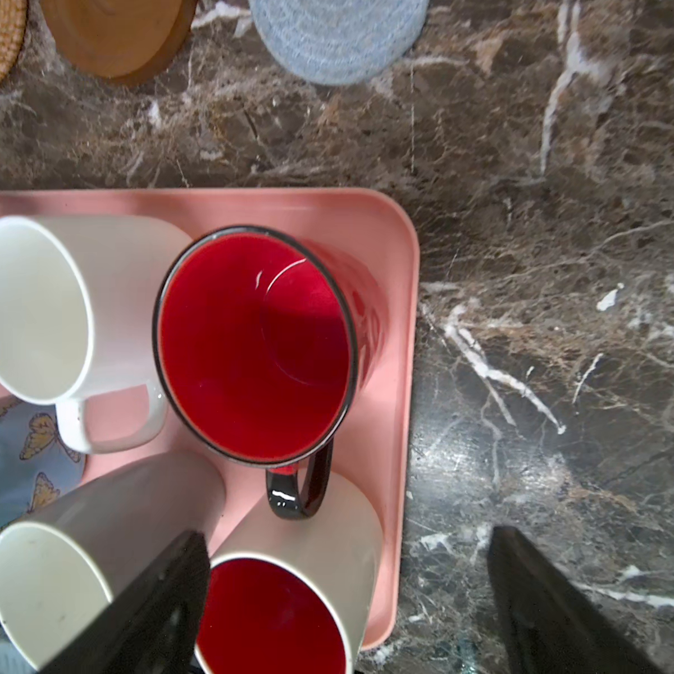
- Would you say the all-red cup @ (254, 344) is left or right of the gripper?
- left
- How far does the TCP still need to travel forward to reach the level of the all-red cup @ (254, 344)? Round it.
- about 5 inches
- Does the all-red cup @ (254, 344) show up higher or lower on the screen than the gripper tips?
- higher
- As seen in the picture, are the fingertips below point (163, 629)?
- no
